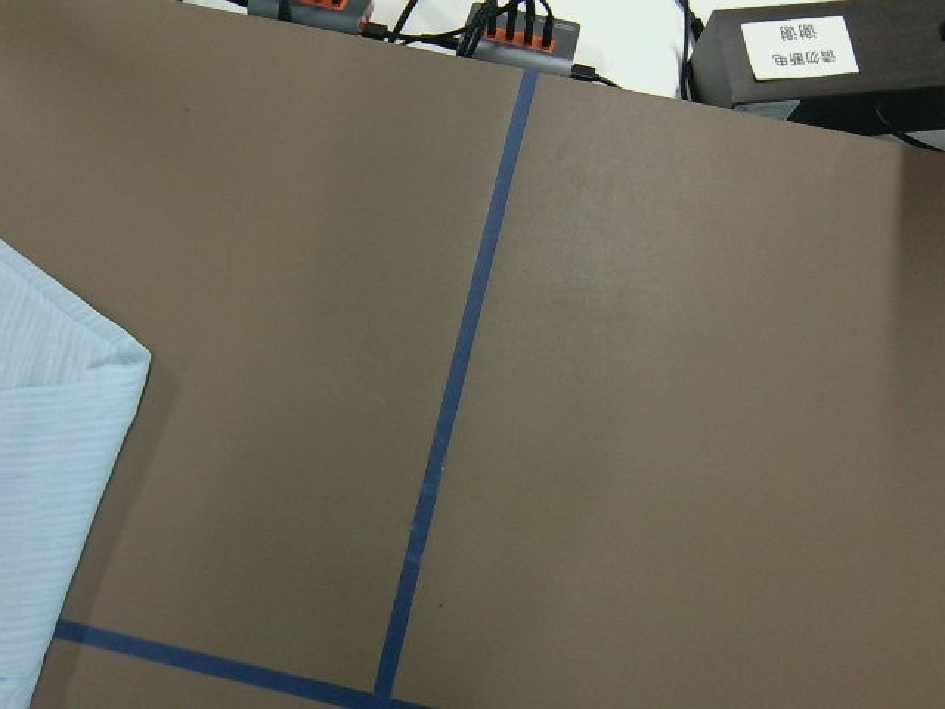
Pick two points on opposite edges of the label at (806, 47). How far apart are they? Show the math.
Real span: about 7.9 cm
Edge pixels: (748, 52), (851, 44)
Span in the image = sqrt((851 - 748)^2 + (52 - 44)^2) = 103 px
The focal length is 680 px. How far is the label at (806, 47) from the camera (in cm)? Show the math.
Distance from the camera = focal length * real span / span in the image = 680 * 7.9 / 103 = 52.2 cm
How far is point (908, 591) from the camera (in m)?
0.39
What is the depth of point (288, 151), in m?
0.44
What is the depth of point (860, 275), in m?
0.43
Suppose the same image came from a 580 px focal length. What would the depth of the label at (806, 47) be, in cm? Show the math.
Distance from the camera = focal length * real span / span in the image = 580 * 7.9 / 103 = 44.5 cm
